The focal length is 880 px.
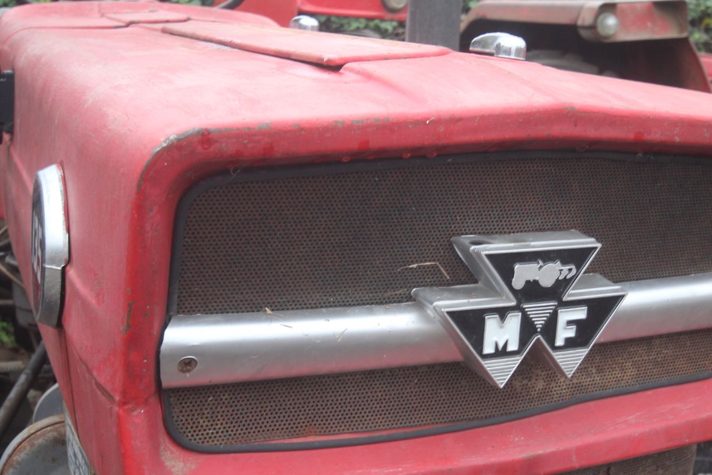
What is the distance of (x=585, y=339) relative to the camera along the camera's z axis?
3.60 feet

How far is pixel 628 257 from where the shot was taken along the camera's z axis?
122 cm

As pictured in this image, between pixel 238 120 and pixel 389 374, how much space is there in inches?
15.1

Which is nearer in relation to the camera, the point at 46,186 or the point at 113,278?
the point at 113,278

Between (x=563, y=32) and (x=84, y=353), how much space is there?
239 centimetres

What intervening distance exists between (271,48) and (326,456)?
643mm

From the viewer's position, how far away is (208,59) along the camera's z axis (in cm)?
132

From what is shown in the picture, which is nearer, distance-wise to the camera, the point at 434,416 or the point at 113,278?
the point at 113,278

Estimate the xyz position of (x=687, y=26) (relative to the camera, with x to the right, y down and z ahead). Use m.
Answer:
(1.05, -0.67, 2.75)

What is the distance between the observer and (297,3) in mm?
2971

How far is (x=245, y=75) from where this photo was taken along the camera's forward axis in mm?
1122

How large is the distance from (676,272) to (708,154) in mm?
180

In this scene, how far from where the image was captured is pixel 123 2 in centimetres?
245

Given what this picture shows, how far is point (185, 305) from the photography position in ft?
3.21

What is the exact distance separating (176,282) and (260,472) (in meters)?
0.25

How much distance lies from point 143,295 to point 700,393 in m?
0.87

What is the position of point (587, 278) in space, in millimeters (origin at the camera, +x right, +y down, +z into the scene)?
(299, 53, 1117)

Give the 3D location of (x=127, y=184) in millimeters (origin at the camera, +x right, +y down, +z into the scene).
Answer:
(-224, -52, 891)

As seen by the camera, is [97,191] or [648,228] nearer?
[97,191]

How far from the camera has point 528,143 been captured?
3.38ft

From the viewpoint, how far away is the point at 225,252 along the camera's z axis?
3.23ft
